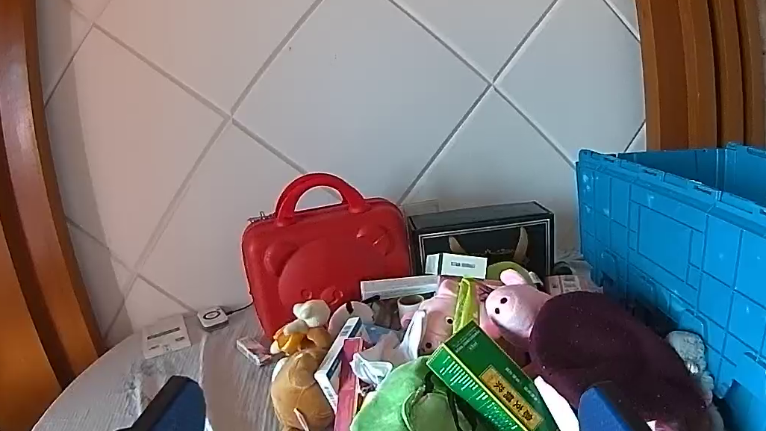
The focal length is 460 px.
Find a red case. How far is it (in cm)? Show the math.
Location: (325, 258)
Edges: (244, 274), (400, 207)
Span in the image = sqrt((400 - 244)^2 + (274 - 207)^2) = 170 px
Physical span: about 30.0 cm
Depth = focal length * physical span / span in the image = 460 * 30.0 / 170 = 81.2 cm
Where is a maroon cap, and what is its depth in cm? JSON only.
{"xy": [607, 351], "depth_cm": 45.4}
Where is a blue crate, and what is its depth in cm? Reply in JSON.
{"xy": [756, 284], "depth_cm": 35.4}
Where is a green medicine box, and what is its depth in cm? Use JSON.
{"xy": [495, 392], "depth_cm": 44.6}
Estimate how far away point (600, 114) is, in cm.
107.7
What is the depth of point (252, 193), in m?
0.972
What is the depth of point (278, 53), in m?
0.894
